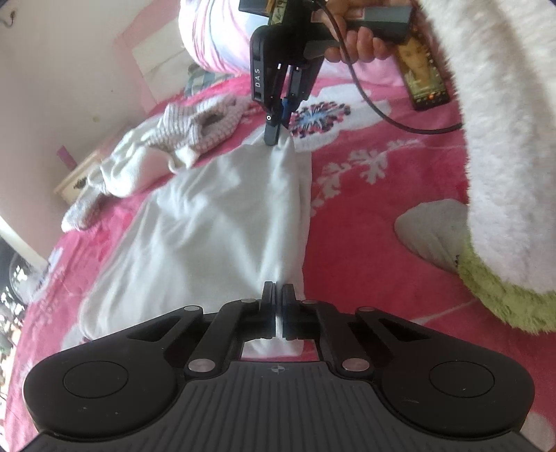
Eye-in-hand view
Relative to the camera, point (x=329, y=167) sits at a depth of 31.1 cm.
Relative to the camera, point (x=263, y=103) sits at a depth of 26.5 cm.
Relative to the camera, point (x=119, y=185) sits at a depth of 53.1 cm.
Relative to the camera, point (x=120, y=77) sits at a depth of 110.8 cm.
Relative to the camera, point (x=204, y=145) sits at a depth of 49.4 cm.
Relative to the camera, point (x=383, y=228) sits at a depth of 22.6 cm.
